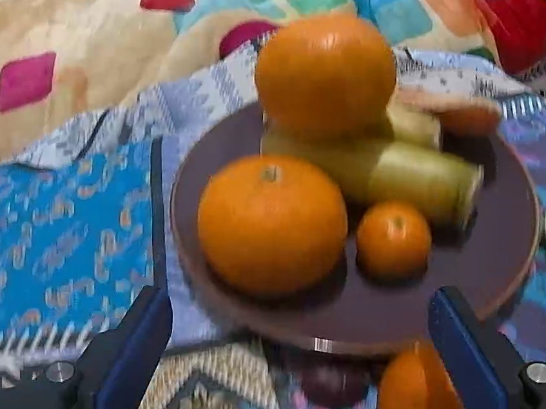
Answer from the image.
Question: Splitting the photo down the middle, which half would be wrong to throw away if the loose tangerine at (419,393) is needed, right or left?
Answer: right

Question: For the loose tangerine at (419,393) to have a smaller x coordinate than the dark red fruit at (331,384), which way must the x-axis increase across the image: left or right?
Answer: left

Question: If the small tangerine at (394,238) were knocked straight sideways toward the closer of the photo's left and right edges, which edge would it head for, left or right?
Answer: right

